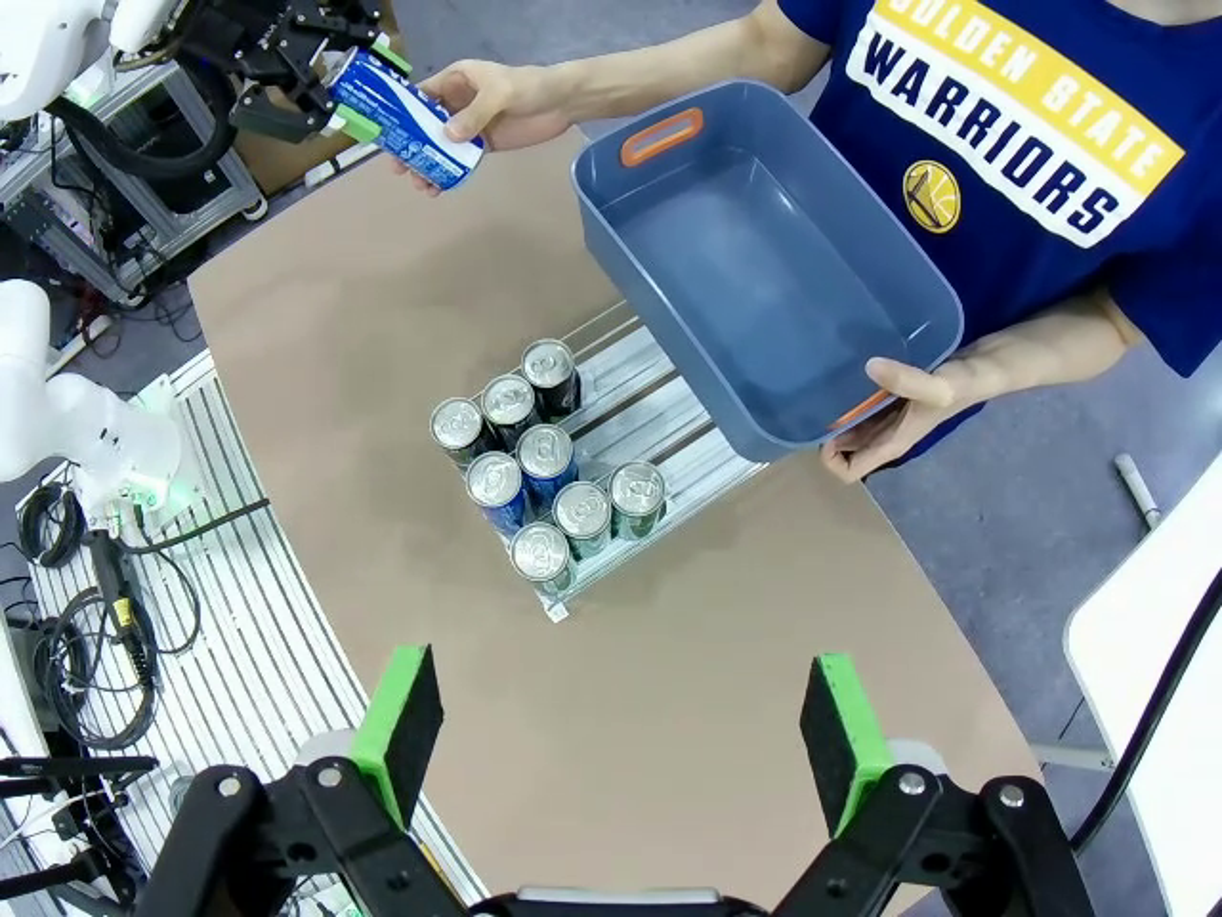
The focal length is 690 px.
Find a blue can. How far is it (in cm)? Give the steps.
Pixel: (545, 447)
Opposite edges: (537, 427), (557, 491)
Apparent size = √((557 − 537)² + (491 − 427)²) = 67 px
Physical size ≈ 6.1 cm
Depth = focal length × physical size / apparent size = 690 × 6.1 / 67 = 62.8 cm
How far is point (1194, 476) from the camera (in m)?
1.666
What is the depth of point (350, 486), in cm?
76.3
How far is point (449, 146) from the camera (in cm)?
45.9
